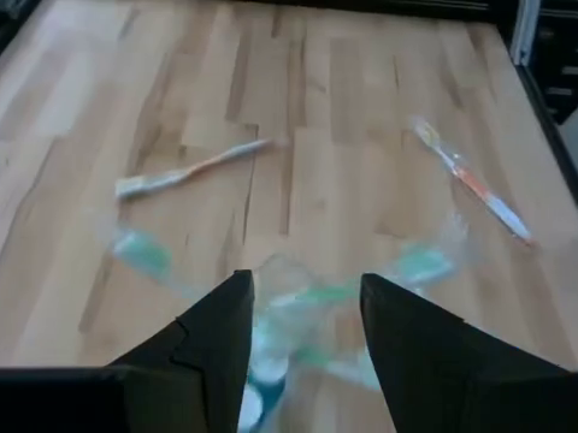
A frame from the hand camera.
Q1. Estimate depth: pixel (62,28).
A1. Close to 0.54 meters.

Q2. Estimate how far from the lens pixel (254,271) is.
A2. Around 0.37 meters.

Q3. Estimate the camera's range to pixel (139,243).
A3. 0.37 meters, roughly.

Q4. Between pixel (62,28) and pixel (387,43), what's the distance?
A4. It's about 0.47 meters.

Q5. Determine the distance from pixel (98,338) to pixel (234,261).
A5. The distance is about 0.13 meters.

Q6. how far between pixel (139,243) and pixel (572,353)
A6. Roughly 0.41 meters in a straight line.

